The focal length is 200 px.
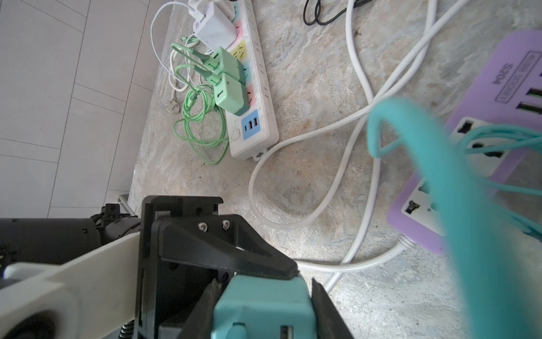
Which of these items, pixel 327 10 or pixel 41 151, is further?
pixel 41 151

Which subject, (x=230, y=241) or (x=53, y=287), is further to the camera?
(x=230, y=241)

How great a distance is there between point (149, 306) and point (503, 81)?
0.28 m

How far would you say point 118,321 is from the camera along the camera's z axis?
0.11m

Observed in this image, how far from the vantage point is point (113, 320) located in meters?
0.11

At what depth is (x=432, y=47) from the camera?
211 millimetres

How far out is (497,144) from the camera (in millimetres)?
150

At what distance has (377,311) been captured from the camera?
20.1 cm

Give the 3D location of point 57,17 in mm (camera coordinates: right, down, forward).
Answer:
(-524, -351, 507)

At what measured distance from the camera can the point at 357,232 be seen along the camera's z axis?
0.22 metres

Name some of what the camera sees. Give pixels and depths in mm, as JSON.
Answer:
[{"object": "white power strip", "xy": [263, 88], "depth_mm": 313}, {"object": "teal charger plug", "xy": [263, 314], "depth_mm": 70}, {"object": "purple power strip", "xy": [504, 88], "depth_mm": 154}]

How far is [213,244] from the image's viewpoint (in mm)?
108

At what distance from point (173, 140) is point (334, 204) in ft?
1.41

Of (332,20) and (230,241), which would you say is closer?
(230,241)

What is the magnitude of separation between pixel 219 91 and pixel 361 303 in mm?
300

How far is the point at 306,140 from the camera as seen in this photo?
0.918 ft

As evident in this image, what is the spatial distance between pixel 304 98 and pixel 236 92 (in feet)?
0.32

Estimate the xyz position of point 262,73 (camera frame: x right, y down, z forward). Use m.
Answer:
(-0.015, -0.138, 0.325)
